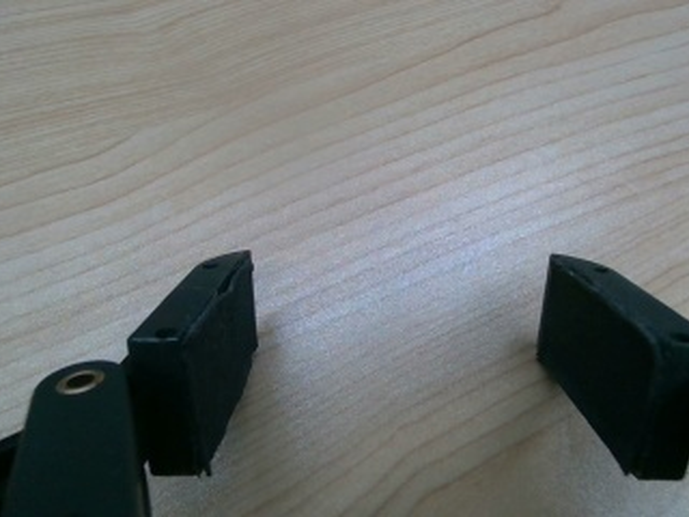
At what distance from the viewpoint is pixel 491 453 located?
9.4 cm

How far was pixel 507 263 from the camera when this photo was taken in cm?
11.6

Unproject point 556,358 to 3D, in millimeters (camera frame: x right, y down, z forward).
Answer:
(41, 20, 90)

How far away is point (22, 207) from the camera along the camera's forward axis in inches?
4.97

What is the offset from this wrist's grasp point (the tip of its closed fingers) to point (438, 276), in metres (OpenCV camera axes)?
(0.011, -0.003, 0.001)

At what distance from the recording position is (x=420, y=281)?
11.4 centimetres

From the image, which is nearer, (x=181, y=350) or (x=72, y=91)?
(x=181, y=350)

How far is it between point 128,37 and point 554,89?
0.475ft

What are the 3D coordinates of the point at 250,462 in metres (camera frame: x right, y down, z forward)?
(-0.019, 0.041, 0.094)

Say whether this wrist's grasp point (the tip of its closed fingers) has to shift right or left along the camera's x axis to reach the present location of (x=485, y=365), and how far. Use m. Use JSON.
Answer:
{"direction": "right", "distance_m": 0.020}

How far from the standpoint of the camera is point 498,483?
91 millimetres

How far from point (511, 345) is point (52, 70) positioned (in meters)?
0.164

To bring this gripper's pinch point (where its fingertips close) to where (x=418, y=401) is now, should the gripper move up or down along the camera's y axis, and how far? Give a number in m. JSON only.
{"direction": "down", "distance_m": 0.023}

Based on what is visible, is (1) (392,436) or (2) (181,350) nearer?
(2) (181,350)

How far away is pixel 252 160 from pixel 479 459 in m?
0.096

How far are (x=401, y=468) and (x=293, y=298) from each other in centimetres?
4.4

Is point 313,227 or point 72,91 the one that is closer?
point 313,227

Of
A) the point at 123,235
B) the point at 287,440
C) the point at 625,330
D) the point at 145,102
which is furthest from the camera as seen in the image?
the point at 145,102

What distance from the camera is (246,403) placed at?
10.0cm

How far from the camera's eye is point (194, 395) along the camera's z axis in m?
0.067

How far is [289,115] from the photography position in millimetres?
142

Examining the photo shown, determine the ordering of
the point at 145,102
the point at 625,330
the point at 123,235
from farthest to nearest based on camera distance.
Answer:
1. the point at 145,102
2. the point at 123,235
3. the point at 625,330

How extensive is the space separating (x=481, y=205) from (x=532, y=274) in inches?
0.91

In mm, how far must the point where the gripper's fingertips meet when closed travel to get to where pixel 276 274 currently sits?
29

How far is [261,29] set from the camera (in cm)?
16.4

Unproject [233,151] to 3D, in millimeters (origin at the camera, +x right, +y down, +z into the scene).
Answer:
(-32, -31, 135)

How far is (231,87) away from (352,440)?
0.113m
